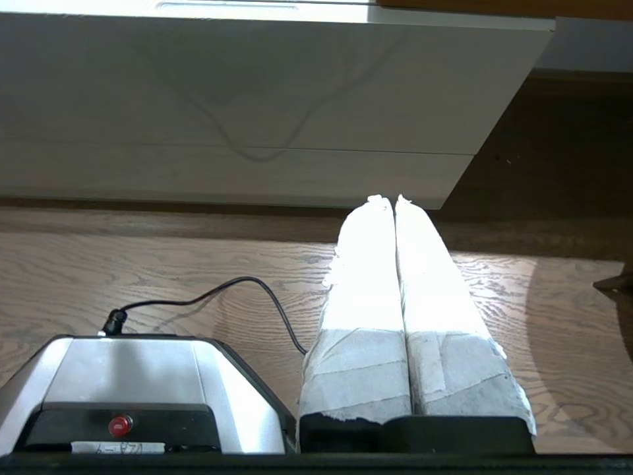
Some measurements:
Out of the spot at x=126, y=171 and the spot at x=521, y=119, closest to the camera is the spot at x=126, y=171.
Out of the spot at x=291, y=264 and the spot at x=202, y=140, closest to the camera is the spot at x=202, y=140.
Measured from the camera, the spot at x=229, y=37 is 15.4 inches away.
From the spot at x=353, y=43 to the spot at x=202, y=140 it is 11.5 inches.
The distance from the camera to the spot at x=116, y=37 comes out to 15.9 inches.
